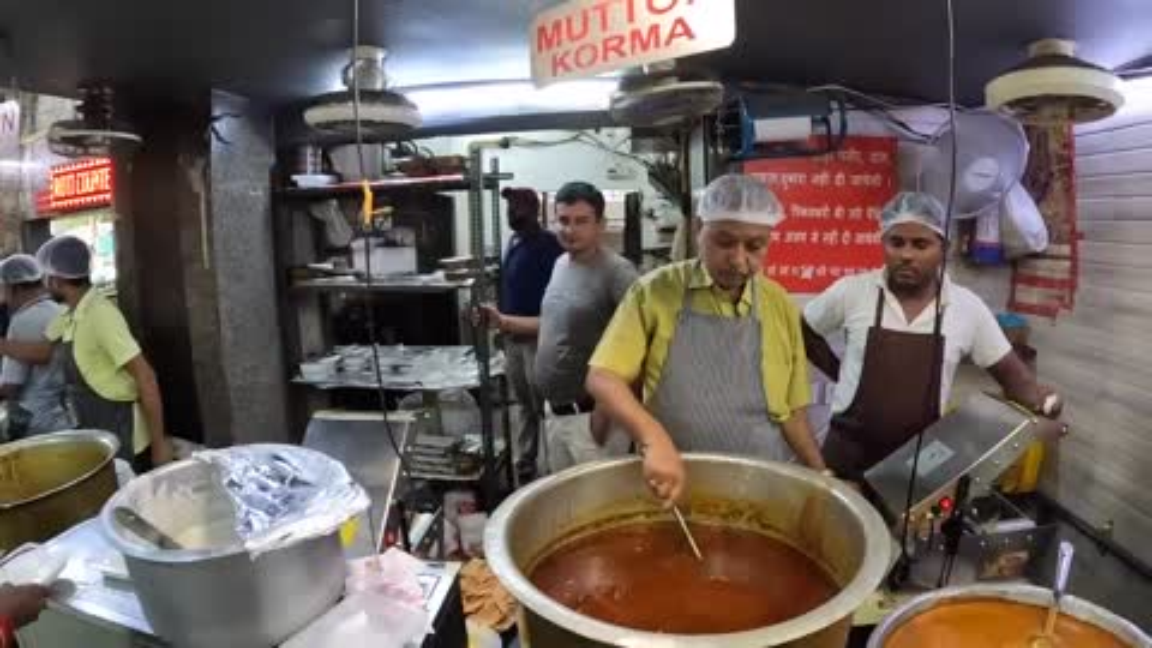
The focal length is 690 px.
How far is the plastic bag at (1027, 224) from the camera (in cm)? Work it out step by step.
Edges: (1016, 183), (1028, 255)
True size ~ 34.3 cm
Size in the image = sqrt((1028 - 1016)**2 + (255 - 183)**2) = 73 px
Depth = focal length * true size / size in the image = 690 * 34.3 / 73 = 324.2 cm
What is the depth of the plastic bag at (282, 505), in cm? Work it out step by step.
Edges: (194, 454), (354, 541)
True size ~ 28.7 cm
Size in the image = sqrt((354 - 194)**2 + (541 - 454)**2) = 182 px
Depth = focal length * true size / size in the image = 690 * 28.7 / 182 = 108.8 cm
